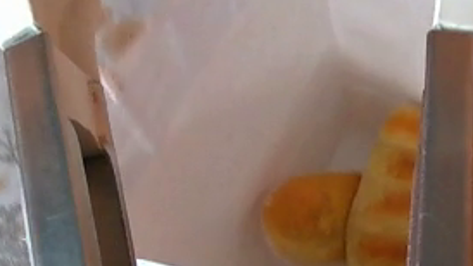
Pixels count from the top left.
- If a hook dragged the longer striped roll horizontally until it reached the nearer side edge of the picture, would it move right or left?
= right
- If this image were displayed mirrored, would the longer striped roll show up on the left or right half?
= left
